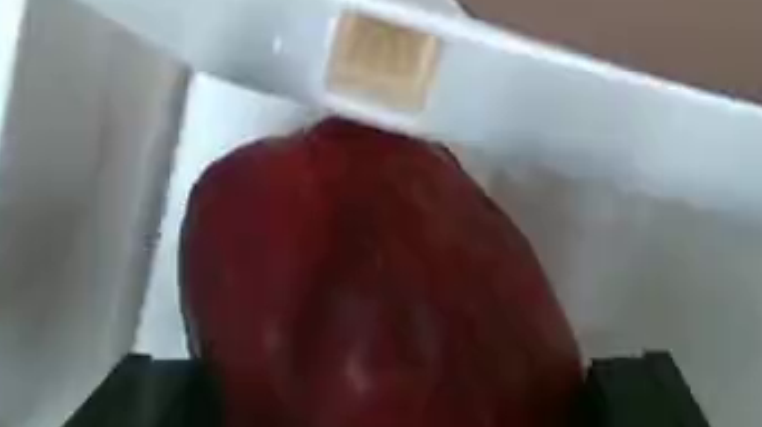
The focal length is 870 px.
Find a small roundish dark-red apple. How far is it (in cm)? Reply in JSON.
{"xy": [369, 369], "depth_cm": 11.7}
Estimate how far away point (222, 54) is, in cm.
8.4
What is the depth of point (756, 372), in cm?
20.9
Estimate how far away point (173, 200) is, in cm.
19.4
